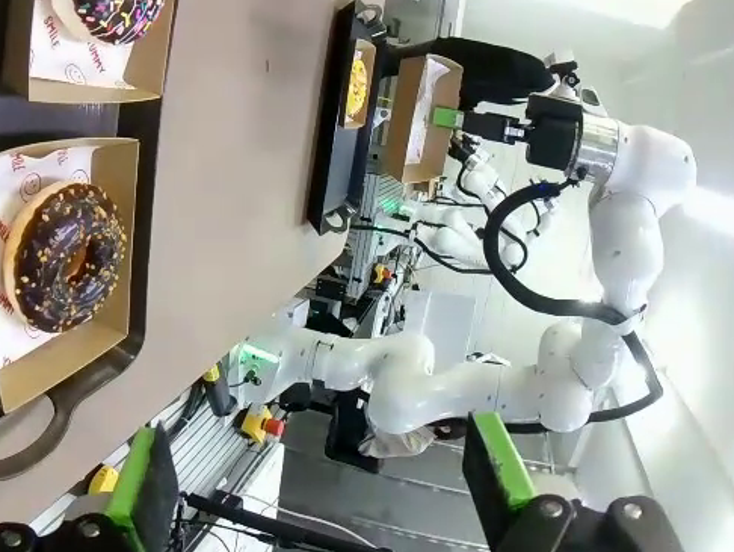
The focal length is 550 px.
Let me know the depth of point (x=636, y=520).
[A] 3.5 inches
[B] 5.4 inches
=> [A]
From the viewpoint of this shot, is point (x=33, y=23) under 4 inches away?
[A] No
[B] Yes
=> [A]
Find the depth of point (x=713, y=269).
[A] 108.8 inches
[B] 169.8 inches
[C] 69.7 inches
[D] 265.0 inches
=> [A]
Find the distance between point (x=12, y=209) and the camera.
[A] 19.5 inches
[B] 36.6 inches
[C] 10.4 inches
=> [C]
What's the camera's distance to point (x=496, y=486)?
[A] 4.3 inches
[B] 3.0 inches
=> [A]
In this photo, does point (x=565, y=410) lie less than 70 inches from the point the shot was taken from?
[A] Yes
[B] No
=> [A]
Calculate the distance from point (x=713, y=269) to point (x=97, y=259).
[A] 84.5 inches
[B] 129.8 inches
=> [B]
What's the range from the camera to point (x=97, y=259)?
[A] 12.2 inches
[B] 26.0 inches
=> [A]
